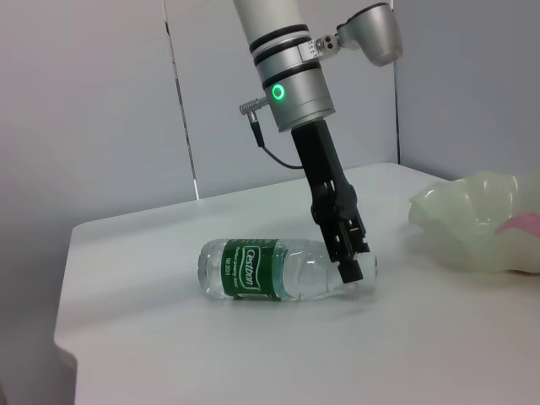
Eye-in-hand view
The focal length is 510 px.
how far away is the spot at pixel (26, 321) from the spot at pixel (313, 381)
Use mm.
697 mm.
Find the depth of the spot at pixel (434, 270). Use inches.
21.3 in.
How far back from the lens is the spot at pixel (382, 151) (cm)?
101.1 cm.
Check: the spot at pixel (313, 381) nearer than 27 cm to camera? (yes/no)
No.
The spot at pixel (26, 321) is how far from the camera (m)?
0.904 m.
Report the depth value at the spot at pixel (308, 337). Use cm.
44.6 cm.
